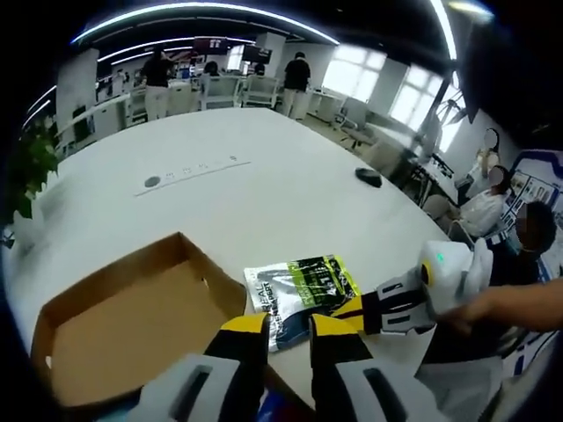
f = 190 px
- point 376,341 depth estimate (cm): 21.5
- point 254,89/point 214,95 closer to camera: point 214,95
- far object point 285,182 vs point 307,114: point 307,114
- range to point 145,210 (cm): 26.7
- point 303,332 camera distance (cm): 20.5
